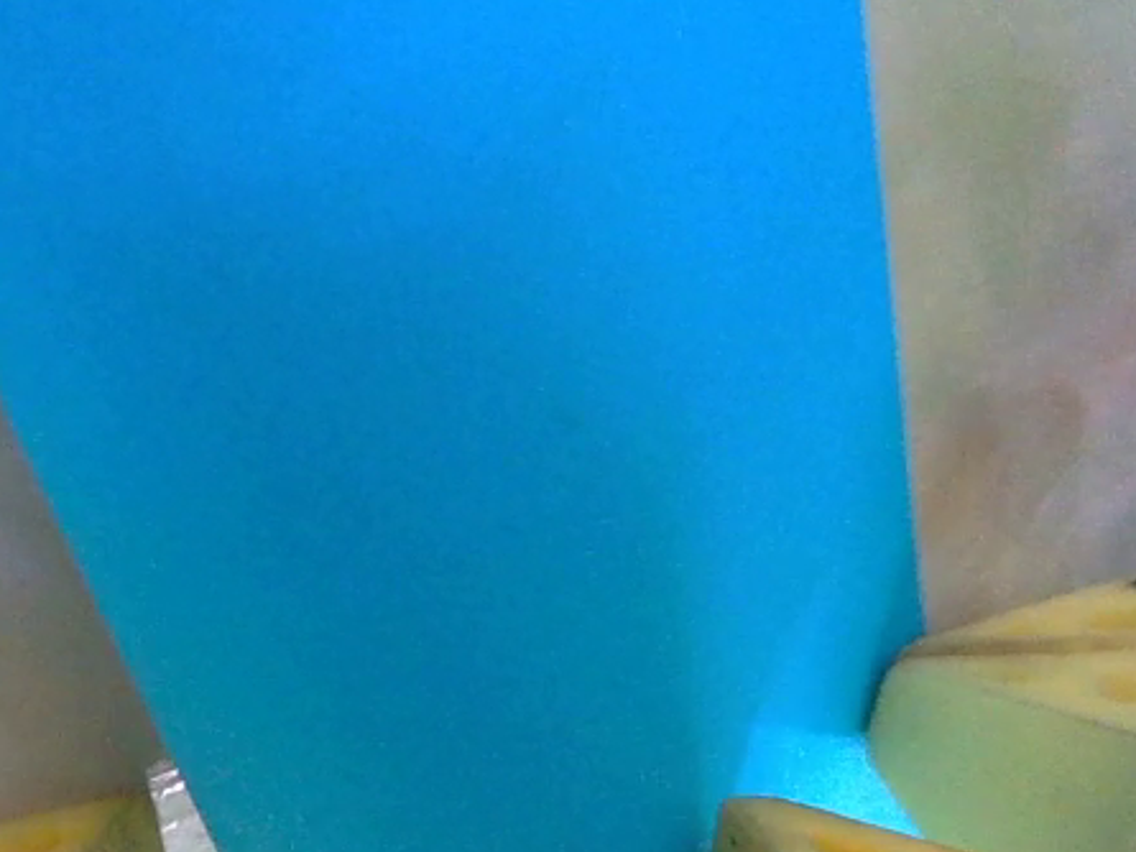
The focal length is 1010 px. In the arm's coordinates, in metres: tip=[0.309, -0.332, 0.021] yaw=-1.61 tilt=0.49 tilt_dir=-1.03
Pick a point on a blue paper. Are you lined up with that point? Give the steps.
Blue paper: pixel (402, 223)
Spot straight below the gripper: (432, 784)
Gap right in the image ≈ -0.003 m
Gap up in the image ≈ 0.051 m
Image right, in the arm's axes = (cos(yaw), sin(yaw)) = (cos(-1.61), sin(-1.61)) = (-0.039, -0.999)
Image up, in the arm's axes = (-sin(yaw), cos(yaw)) = (0.999, -0.039)
Move = gap right * image right + gap up * image up = -0.003 * (-0.039, -0.999) + 0.051 * (0.999, -0.039) = (0.051, 0.001) m
Target = tip + move = (0.309, -0.332) + (0.051, 0.001) = (0.360, -0.331) m
Length of the move = sqrt(0.051^2 + 0.001^2) = 0.051 m
Lined up (within 0.02 m)? 0.051 >= 0.02, so no
